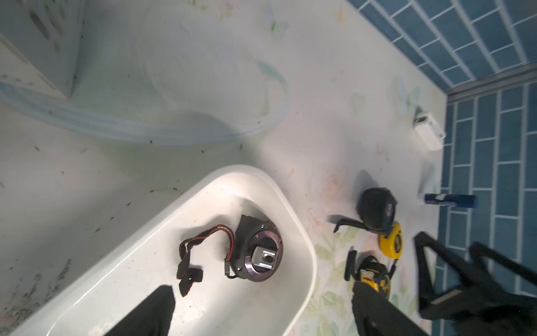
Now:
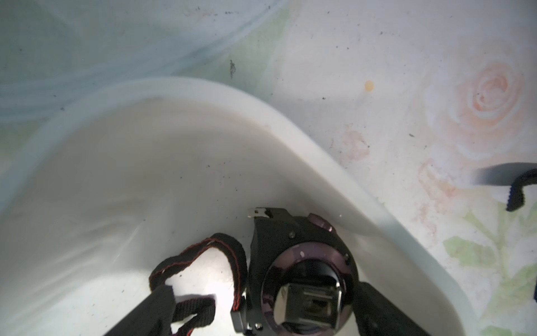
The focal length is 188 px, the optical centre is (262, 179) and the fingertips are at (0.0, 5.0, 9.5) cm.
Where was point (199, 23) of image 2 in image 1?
[231, 124]
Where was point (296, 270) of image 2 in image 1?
[262, 241]
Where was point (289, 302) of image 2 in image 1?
[257, 255]
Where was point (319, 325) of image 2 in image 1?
[268, 267]
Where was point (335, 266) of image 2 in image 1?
[277, 243]
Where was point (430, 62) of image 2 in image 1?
[314, 167]
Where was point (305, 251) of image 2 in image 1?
[267, 233]
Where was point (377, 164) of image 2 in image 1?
[292, 204]
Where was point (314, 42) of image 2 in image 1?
[275, 146]
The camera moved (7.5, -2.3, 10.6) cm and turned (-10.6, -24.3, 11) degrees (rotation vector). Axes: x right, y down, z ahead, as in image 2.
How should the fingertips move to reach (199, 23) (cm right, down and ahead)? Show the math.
Same point in image 1: (231, 124)
Lens distortion: small
Corrected for the turn = (231, 124) rotated by (10.6, 24.3, -11) degrees = (298, 82)
Disparity in x = 298 − 199 = 99 px
Pixels from centre = 298 − 262 = 36 px
Depth = (focal length × move right − pixels from centre × move ahead) ÷ disparity = (188 × 7.5 − 36 × 10.6) ÷ 99 = (1410 − 381.6) ÷ 99 = 1028.4 ÷ 99 = 10.4 cm
Right of the camera ≈ -3.5 cm
Down from the camera ≈ -8.1 cm
From the fingertips = (right, down, depth) − fingertips = (-3.5, -8.1, 10.4) − (0.0, 5.0, 9.5) = (-3.5, -13.1, 0.9) cm
Would closing now pinch that exact spot? no
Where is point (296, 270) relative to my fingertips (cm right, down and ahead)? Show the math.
Same point in image 1: (262, 241)
Lens distortion: small
Corrected for the turn = (262, 241) rotated by (10.6, 24.3, -11) degrees = (354, 199)
Disparity in y = 199 − 270 = -71 px
Pixels from centre = 199 − 179 = 20 px
Depth = (focal length × move down − pixels from centre × move ahead) ÷ disparity = (188 × (-2.3) − 20 × 10.6) ÷ (-71) = (-432.4 − 212) ÷ (-71) = -644.4 ÷ (-71) = 9.1 cm
Right of the camera ≈ 1.6 cm
Down from the camera ≈ 4.1 cm
From the fingertips = (right, down, depth) − fingertips = (1.6, 4.1, 9.1) − (0.0, 5.0, 9.5) = (1.6, -0.9, -0.4) cm
Would closing now pinch that exact spot? maybe
